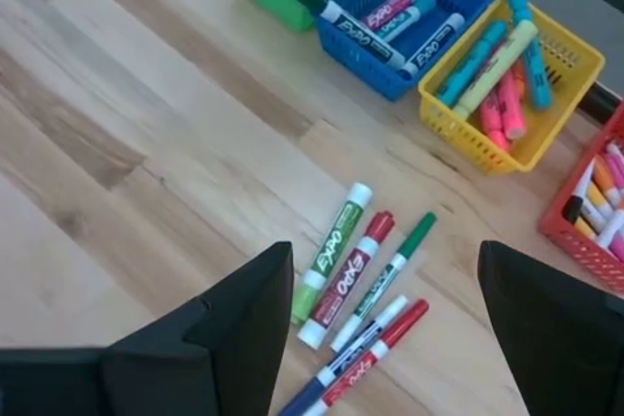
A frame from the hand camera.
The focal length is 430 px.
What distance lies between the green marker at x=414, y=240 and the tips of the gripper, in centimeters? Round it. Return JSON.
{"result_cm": 25}
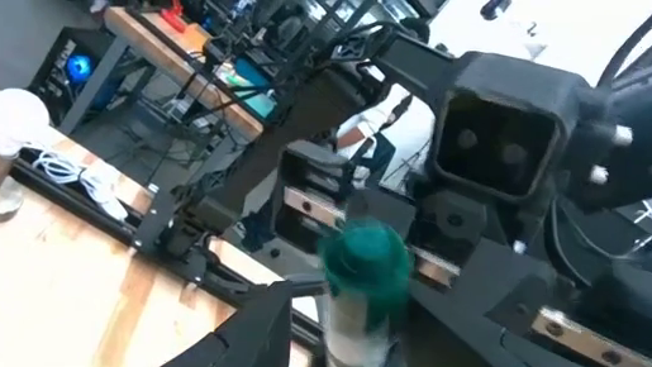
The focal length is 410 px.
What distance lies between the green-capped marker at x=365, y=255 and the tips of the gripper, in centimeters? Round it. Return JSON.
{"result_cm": 3}
